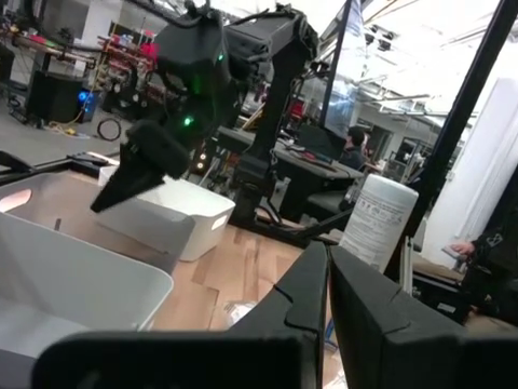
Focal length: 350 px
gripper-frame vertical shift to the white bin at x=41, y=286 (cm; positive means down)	16
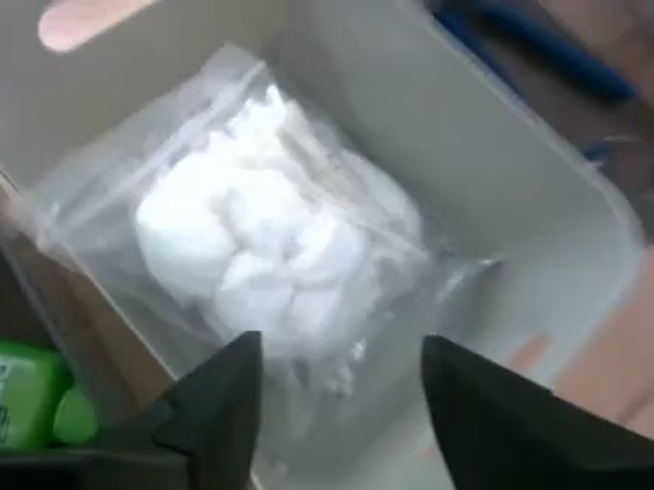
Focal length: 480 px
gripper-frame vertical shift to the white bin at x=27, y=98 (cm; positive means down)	-6
